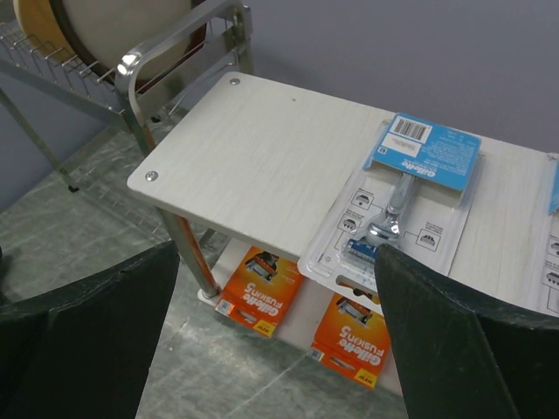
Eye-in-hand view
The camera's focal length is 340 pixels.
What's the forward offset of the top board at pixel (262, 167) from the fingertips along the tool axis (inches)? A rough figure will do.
6 in in the pointing direction.

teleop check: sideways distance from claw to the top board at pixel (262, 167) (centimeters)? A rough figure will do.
Just about 2 cm to the left.

